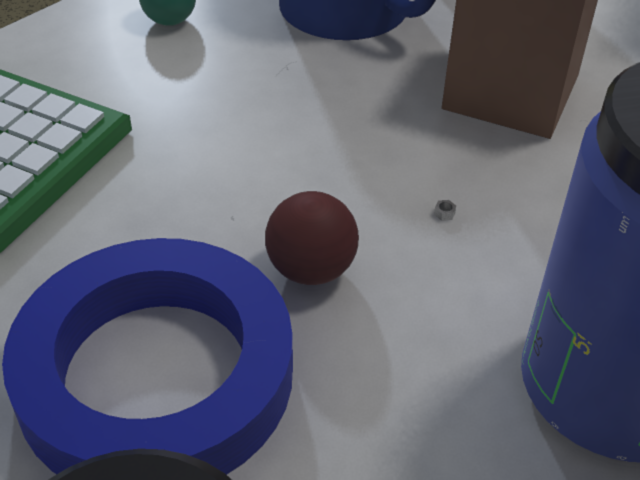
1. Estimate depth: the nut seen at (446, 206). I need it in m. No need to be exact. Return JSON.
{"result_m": 0.46}
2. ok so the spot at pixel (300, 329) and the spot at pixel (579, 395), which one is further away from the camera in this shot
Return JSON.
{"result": "spot at pixel (300, 329)"}
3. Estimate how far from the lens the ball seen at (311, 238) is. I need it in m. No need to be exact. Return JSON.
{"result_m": 0.39}
